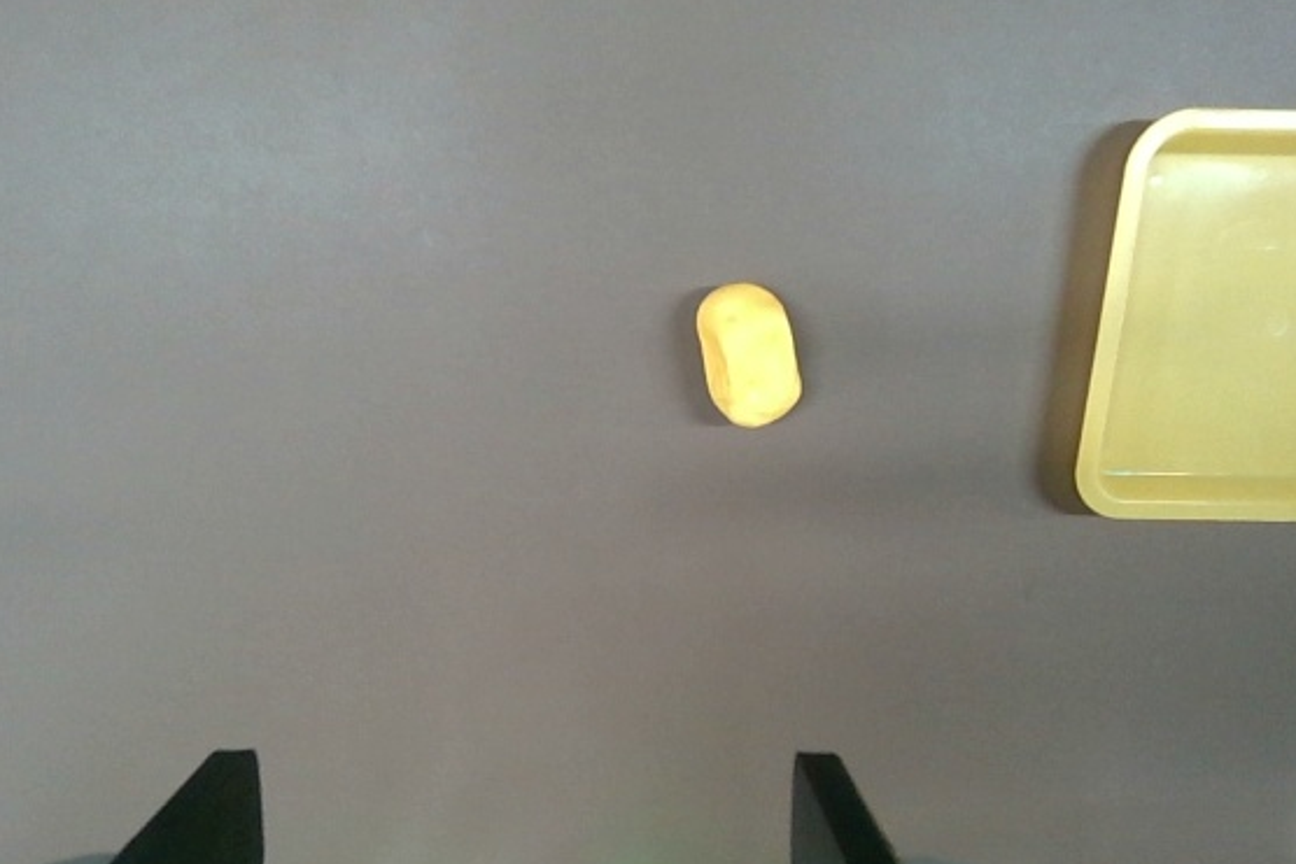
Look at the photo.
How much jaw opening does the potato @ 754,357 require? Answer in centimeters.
6.0 cm

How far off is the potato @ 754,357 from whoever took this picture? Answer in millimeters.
563 mm

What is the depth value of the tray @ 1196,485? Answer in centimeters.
62.6 cm

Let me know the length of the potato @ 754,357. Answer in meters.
0.092 m

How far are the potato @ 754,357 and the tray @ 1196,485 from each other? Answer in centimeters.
33.8 cm

